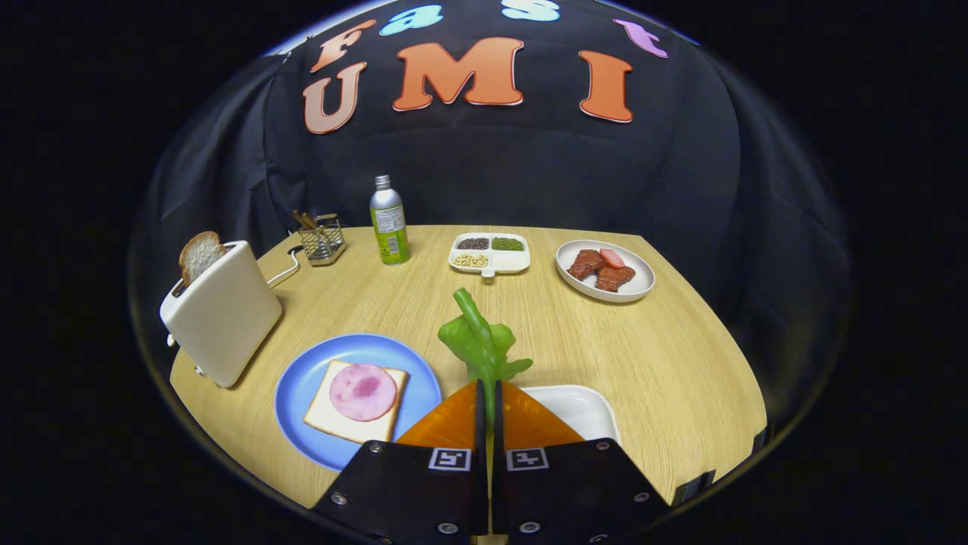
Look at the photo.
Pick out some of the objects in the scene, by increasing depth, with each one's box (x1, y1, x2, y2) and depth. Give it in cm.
- bread slice: [303, 360, 408, 444]; 17.3 cm
- pink ham slice: [330, 364, 397, 422]; 20.7 cm
- green bottle: [370, 175, 410, 265]; 40.8 cm
- white round plate: [556, 240, 656, 303]; 41.9 cm
- metal wire basket: [298, 213, 346, 266]; 45.6 cm
- white divided tray: [448, 232, 530, 278]; 47.3 cm

